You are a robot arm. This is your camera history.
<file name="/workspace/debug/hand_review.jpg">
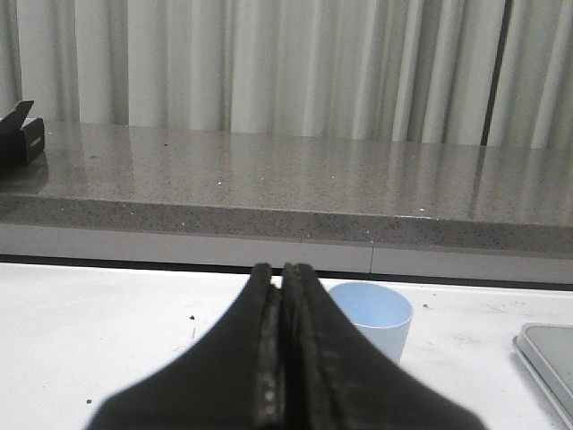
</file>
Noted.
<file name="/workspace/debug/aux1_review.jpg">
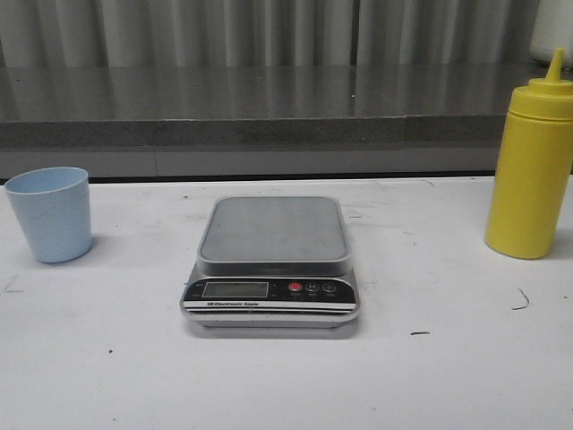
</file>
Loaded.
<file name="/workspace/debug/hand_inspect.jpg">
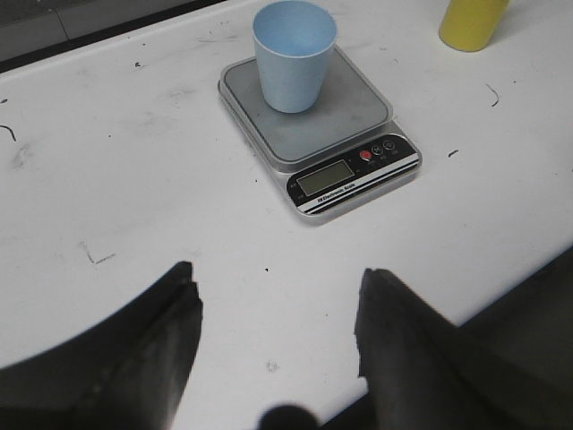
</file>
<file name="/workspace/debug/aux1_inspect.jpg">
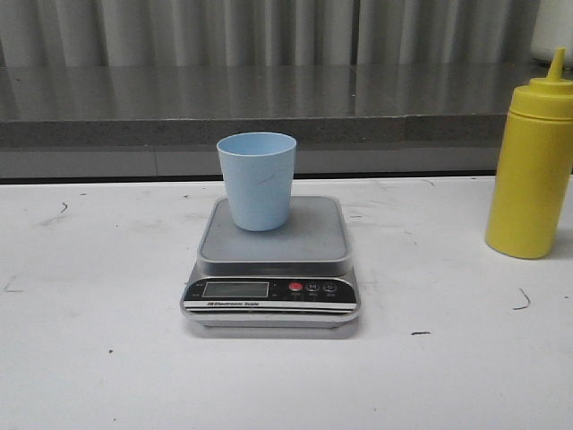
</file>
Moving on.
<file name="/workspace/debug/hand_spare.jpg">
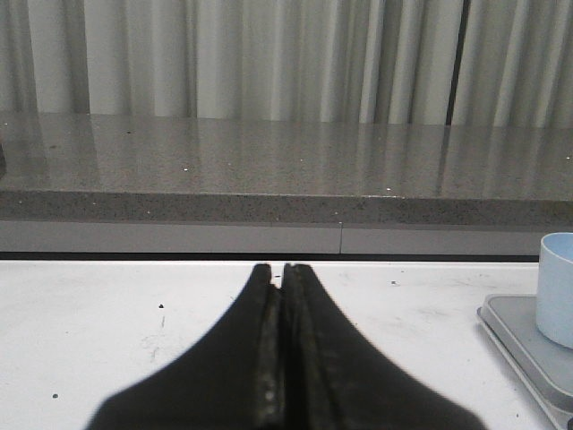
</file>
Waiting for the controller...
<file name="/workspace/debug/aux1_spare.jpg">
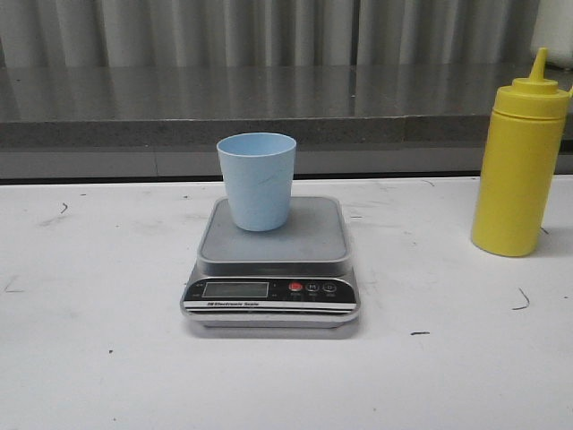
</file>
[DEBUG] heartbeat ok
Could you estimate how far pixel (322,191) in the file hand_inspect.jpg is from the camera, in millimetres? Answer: 417 mm from the camera.
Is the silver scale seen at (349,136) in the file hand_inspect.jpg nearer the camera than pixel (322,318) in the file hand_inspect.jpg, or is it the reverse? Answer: Pixel (322,318) in the file hand_inspect.jpg, I think.
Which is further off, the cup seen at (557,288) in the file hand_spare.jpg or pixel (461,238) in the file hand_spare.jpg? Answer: Pixel (461,238) in the file hand_spare.jpg.
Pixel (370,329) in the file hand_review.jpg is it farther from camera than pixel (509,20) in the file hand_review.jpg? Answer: no
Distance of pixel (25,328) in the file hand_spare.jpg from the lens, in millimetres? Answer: Around 444 mm.
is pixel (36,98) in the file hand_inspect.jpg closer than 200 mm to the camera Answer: no
